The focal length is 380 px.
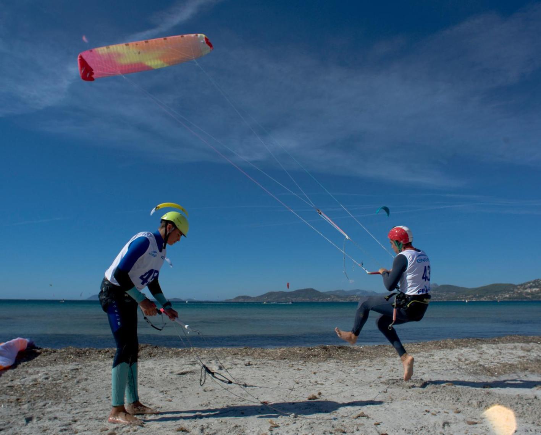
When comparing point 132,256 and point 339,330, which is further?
point 339,330

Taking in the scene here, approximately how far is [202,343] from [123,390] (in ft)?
34.1

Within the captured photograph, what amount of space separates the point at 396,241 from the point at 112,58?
249 inches

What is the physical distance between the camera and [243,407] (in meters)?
4.49

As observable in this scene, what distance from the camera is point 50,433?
12.3ft

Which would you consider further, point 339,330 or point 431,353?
point 431,353

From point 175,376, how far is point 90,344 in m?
9.35

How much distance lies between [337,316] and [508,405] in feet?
120

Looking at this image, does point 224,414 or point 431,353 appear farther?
point 431,353

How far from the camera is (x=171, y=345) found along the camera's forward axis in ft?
45.0

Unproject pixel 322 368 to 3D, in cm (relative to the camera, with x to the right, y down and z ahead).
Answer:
(96, 277, 696)

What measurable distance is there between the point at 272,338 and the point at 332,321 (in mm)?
13919

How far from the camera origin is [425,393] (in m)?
4.65

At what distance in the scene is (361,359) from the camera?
7898 mm

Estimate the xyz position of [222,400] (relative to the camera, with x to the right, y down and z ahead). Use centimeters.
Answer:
(-61, 235, 486)

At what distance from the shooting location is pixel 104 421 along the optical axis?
4105mm

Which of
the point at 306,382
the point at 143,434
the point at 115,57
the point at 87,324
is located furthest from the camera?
the point at 87,324

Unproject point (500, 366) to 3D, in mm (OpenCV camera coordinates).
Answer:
(4142, 2682, 6801)

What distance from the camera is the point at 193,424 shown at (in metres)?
3.86

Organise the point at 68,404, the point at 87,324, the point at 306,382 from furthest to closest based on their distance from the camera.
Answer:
the point at 87,324 → the point at 306,382 → the point at 68,404

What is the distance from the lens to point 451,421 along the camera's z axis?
3.73 meters

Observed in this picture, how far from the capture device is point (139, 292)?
4113mm

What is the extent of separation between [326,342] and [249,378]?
8.90 m
